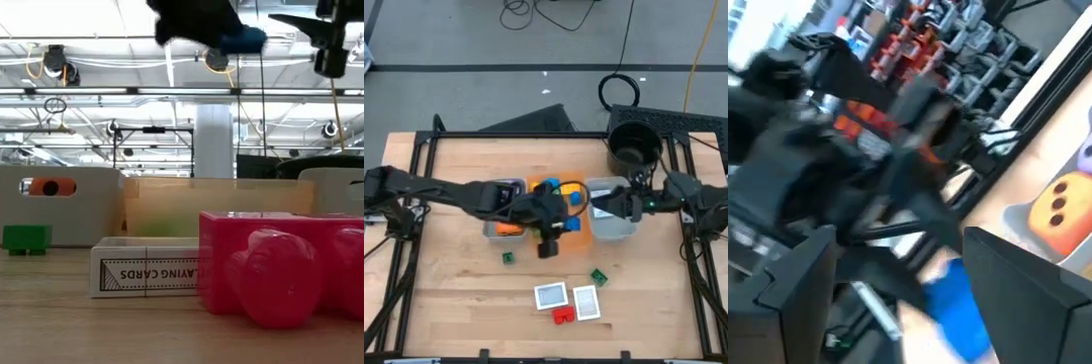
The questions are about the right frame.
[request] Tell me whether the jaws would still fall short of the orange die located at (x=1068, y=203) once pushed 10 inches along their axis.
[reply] No.
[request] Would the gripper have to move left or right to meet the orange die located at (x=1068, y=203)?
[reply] Right.
